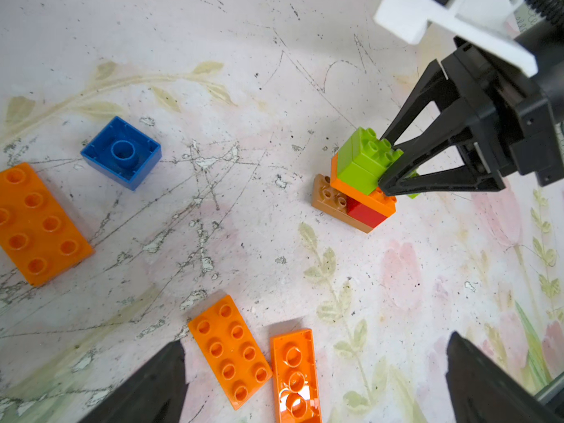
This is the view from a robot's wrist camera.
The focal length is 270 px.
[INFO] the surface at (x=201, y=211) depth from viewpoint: 22.2 centimeters
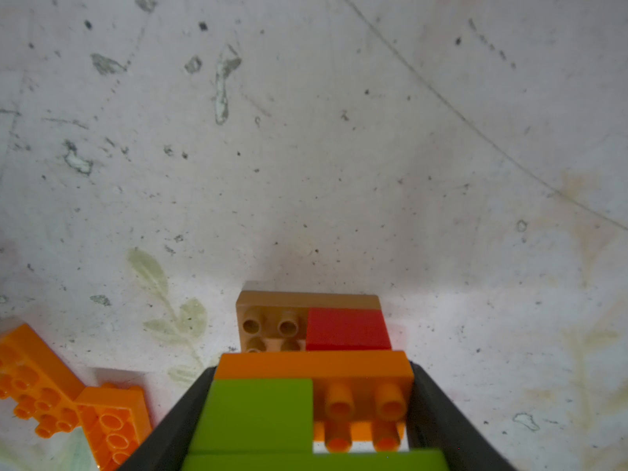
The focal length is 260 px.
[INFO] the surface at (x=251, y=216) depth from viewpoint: 10.9 centimeters
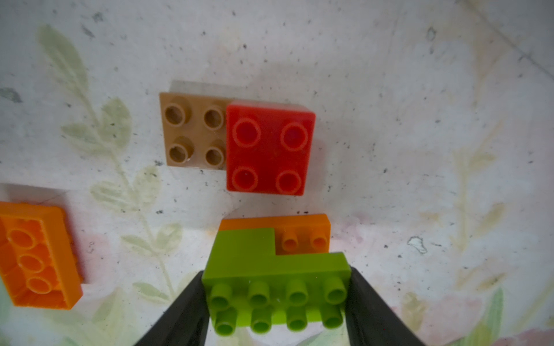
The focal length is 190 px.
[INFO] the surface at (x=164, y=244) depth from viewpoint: 12.2 centimeters
